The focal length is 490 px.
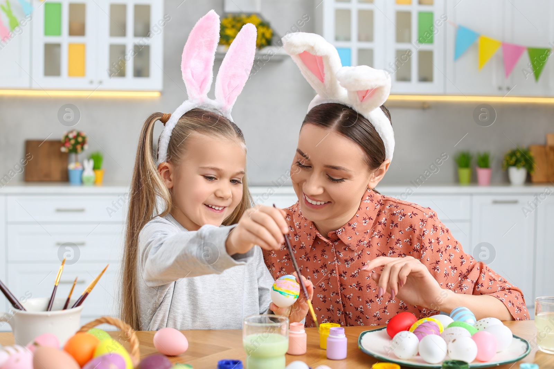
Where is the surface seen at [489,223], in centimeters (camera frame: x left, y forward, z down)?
(-129, 302, 24)

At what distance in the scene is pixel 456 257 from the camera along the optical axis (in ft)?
4.35

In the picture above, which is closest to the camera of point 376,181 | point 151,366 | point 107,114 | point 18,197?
point 151,366

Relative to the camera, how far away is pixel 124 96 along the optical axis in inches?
129

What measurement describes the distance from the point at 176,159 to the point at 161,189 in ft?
0.30

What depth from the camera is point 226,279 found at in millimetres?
1264

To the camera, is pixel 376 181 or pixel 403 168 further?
pixel 403 168

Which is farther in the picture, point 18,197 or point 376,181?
point 18,197

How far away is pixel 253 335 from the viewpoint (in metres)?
0.77

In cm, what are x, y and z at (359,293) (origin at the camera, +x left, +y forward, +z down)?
(-22, 133, 29)

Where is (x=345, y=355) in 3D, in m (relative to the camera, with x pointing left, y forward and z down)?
(-0.12, 0.86, 0.30)

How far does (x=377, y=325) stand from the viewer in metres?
1.33

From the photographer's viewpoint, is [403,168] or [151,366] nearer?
[151,366]

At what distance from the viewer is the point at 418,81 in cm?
317

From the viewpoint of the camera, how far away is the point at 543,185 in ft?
10.6

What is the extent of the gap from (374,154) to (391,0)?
215cm

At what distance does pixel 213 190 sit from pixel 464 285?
0.69 metres

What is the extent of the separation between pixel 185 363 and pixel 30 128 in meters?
2.94

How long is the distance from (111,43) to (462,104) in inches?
94.6

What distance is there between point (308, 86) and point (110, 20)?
134 cm

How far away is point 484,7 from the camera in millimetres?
3135

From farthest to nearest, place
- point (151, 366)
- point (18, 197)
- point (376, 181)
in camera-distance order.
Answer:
point (18, 197) → point (376, 181) → point (151, 366)

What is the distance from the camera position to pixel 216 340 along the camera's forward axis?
0.94 metres
